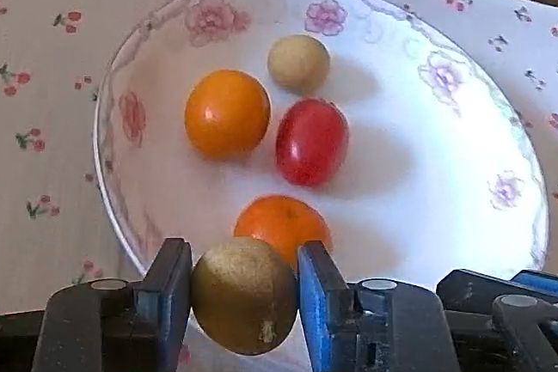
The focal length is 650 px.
[request] If this image were a map with north pointing down, which of the round brown fruit at (245, 314) or the red tomato at (311, 143) would lie further north?
[reply] The round brown fruit
[request] Subtracting the camera distance of the red tomato at (311, 143) from that of the round brown fruit at (245, 314), is the result negative or positive?
[reply] Negative
[request] For a narrow frame that holds only half the photo, left or right, which half should go in so the part of the white flowered plate at (426, 181) is included?
[reply] Right
